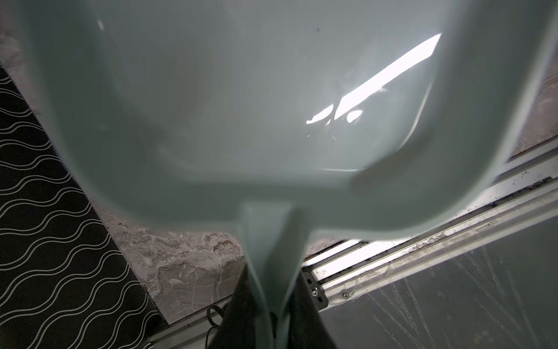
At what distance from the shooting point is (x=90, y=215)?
454mm

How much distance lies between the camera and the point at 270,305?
7.6cm

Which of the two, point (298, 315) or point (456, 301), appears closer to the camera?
point (298, 315)

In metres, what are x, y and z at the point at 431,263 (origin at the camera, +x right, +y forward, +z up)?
(0.237, 0.295, -0.140)

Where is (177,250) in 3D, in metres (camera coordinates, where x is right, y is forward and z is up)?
(-0.191, 0.385, -0.157)

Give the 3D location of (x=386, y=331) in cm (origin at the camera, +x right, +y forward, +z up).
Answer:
(18.6, 32.5, -25.9)

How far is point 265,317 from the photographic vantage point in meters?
0.07

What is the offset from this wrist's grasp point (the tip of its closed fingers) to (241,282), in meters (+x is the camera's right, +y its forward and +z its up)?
(-0.013, -0.012, 0.005)

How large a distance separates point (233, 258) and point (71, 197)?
0.40 meters

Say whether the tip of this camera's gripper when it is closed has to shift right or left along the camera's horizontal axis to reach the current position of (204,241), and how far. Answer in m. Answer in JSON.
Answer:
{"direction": "left", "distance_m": 0.132}

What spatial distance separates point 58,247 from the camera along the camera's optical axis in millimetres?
383

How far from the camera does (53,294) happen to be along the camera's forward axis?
0.35 meters

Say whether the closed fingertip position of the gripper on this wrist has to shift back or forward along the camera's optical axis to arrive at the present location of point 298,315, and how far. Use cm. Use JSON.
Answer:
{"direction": "back", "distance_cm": 2.5}

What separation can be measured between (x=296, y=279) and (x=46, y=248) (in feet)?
1.75

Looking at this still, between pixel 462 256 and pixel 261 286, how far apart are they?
0.36 meters

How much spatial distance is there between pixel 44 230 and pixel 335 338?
58.0 centimetres

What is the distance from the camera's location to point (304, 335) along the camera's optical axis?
6.2 cm

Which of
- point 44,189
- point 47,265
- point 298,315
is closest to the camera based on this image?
point 298,315

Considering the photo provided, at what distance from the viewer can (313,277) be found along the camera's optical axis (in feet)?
1.11

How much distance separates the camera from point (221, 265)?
1.220 feet

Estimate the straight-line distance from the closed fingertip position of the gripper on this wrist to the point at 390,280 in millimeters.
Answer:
310

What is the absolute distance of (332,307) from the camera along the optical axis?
0.34 meters

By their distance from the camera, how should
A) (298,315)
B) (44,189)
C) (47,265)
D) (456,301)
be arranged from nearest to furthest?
(298,315)
(456,301)
(47,265)
(44,189)

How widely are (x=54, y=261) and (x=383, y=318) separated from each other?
1.976ft

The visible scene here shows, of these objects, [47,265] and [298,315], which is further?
[47,265]
